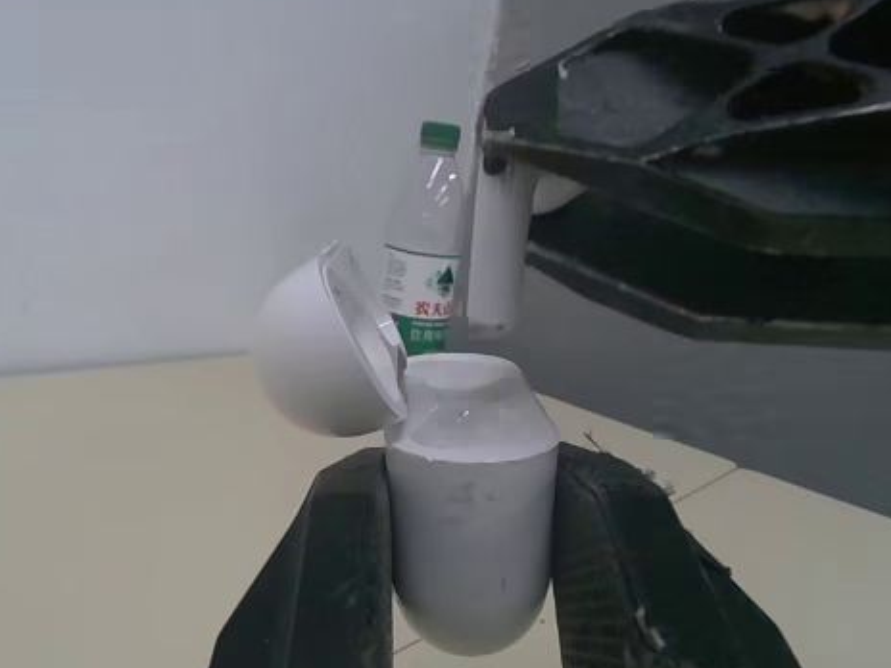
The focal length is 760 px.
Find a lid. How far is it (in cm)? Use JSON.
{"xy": [327, 346], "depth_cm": 8.4}
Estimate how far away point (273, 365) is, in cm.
8.7
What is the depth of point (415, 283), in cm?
61.4
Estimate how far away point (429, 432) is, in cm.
8.5
